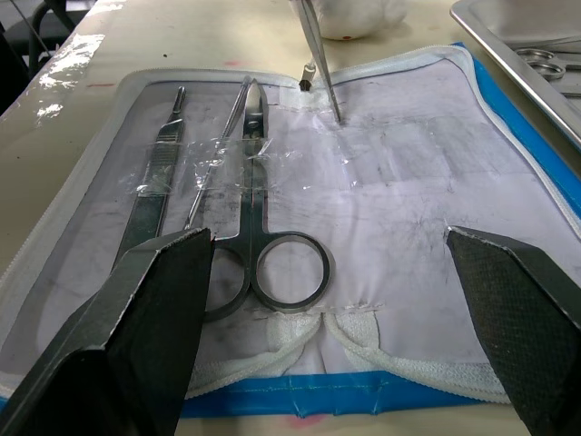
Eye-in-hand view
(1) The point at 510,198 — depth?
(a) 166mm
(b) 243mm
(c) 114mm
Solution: c
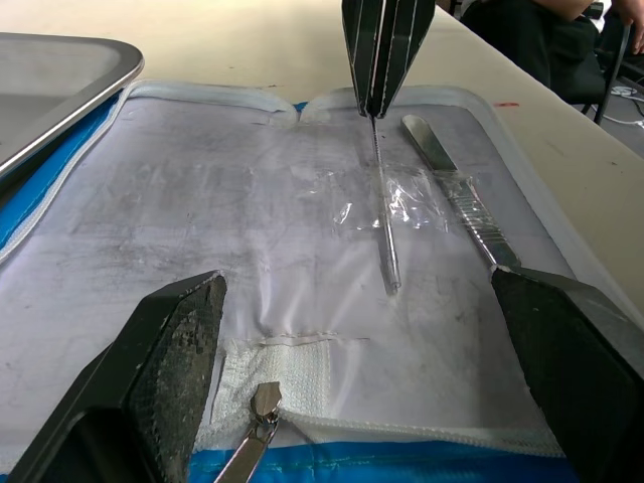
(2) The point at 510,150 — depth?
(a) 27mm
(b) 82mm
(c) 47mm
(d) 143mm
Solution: d
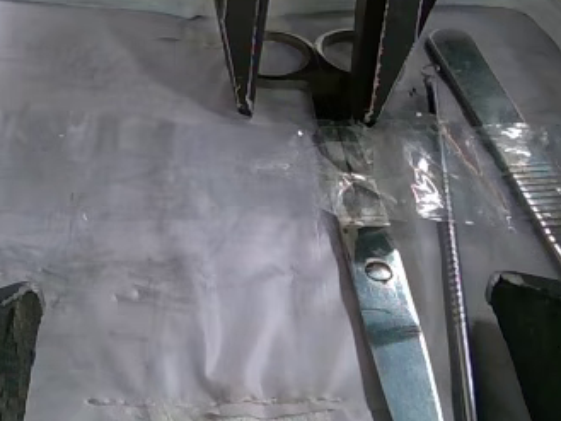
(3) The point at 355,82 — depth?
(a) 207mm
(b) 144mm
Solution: b
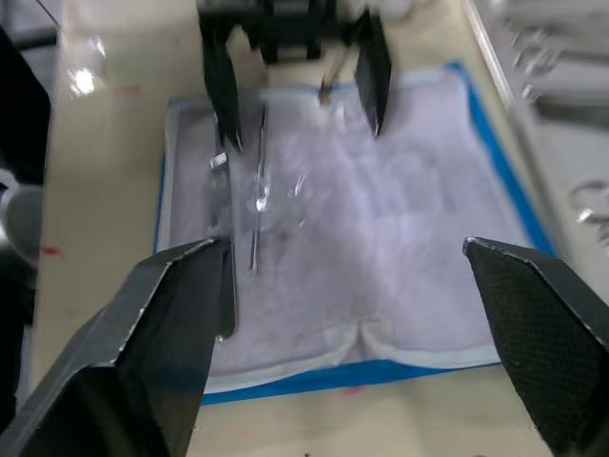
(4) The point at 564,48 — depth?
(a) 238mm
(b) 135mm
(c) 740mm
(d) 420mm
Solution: a
